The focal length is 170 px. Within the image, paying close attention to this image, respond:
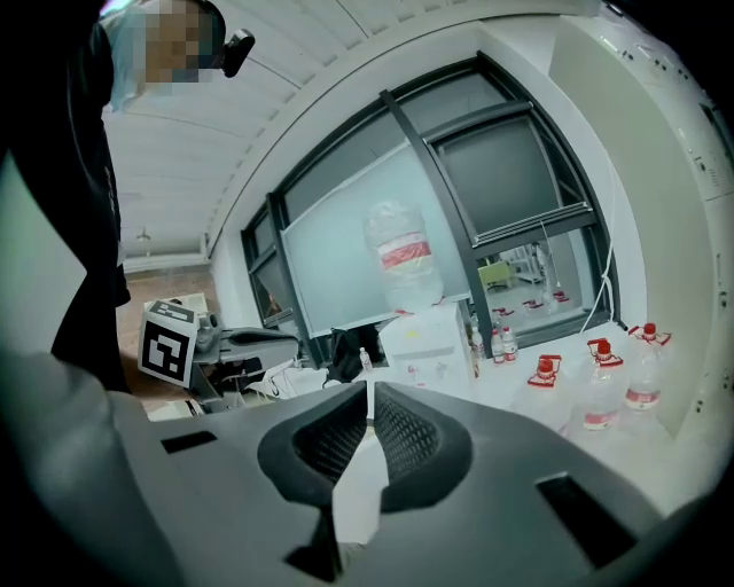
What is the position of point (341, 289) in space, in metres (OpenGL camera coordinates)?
(-0.269, 0.039, -1.620)

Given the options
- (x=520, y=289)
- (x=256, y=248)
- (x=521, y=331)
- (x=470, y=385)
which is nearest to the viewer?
(x=470, y=385)

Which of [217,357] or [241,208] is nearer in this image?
[217,357]

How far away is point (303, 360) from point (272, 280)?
3.859 feet

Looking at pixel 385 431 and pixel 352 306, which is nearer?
pixel 385 431

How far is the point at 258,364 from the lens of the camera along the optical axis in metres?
0.190

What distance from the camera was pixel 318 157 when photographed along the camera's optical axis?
158.2cm

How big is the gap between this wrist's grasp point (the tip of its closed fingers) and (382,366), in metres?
1.492

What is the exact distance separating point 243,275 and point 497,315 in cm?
328.2

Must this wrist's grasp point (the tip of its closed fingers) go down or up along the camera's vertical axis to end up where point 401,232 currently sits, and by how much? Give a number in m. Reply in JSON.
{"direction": "up", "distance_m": 0.287}

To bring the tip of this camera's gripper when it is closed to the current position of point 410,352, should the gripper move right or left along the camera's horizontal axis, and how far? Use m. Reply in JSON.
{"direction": "right", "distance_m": 0.163}

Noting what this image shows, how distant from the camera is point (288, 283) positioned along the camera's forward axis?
1.899 m

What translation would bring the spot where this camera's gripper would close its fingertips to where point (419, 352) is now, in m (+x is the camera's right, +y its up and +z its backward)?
(0.196, -0.172, -0.521)

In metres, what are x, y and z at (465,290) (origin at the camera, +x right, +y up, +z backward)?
(0.654, 0.020, -1.098)

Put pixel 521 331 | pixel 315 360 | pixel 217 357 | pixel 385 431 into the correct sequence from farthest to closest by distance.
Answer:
pixel 315 360 → pixel 521 331 → pixel 217 357 → pixel 385 431

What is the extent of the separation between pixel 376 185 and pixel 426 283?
1.078m

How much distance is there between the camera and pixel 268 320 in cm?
232.2

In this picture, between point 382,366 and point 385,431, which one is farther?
point 382,366

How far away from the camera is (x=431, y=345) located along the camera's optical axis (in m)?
0.594

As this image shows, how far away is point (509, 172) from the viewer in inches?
32.64

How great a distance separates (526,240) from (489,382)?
87.4 centimetres

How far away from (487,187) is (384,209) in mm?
875

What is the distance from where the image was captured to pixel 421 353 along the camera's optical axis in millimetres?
627

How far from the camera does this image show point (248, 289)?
237.5cm

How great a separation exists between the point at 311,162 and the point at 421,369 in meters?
2.217

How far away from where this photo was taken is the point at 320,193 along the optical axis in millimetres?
1663

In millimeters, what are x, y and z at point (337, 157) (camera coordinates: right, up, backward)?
(-330, 1406, -1502)
